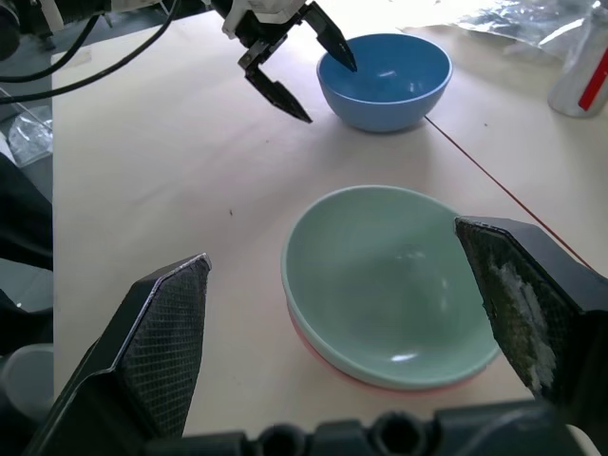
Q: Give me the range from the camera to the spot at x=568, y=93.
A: About 0.360 m from the camera.
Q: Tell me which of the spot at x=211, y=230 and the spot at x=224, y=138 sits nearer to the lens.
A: The spot at x=211, y=230 is nearer.
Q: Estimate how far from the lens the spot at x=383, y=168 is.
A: I'd say 0.350 m.
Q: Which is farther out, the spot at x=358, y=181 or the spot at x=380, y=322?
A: the spot at x=358, y=181
